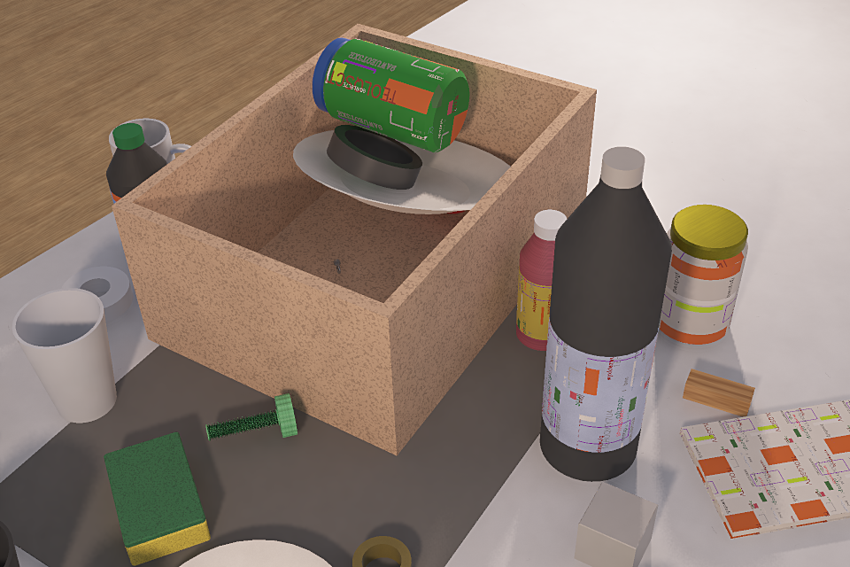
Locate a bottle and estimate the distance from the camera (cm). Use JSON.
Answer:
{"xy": [603, 323], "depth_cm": 79.0}

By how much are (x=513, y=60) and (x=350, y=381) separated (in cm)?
71.7

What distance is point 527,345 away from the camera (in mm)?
1041

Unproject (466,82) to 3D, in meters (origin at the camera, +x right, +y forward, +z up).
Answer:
(0.043, 1.081, 0.208)

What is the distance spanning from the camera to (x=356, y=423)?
0.945 meters

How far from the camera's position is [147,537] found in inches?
33.20

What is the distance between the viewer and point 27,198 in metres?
2.609

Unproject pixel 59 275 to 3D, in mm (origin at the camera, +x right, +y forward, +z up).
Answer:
(-401, 1144, 9)

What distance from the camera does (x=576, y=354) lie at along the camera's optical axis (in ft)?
2.697

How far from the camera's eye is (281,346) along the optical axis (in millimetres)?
937

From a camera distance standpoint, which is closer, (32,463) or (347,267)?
(32,463)

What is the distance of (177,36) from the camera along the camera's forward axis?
322.7cm

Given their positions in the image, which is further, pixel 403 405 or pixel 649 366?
pixel 403 405

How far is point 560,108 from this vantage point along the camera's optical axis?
1105mm

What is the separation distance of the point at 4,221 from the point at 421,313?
195.4 centimetres

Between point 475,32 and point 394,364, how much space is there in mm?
807

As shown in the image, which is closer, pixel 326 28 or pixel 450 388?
pixel 450 388

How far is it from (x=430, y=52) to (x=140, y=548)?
0.610 meters
